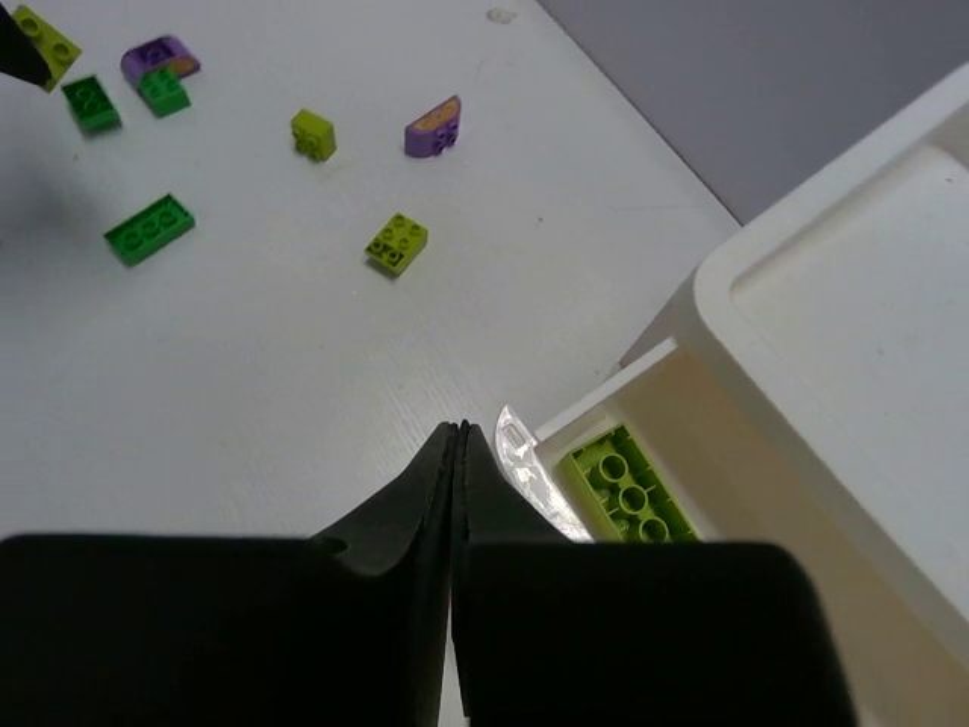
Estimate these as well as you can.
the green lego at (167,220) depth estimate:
49 cm
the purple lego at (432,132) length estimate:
6 cm
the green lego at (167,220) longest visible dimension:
6 cm
